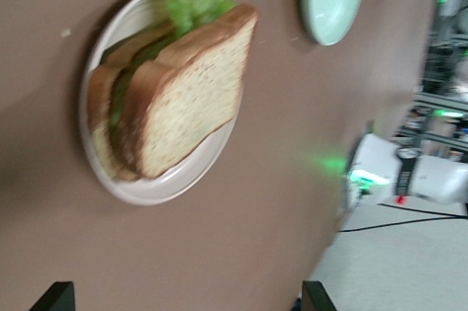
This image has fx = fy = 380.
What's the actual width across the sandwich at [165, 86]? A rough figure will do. roughly 7 inches
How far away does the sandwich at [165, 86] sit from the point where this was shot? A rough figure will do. roughly 10 inches
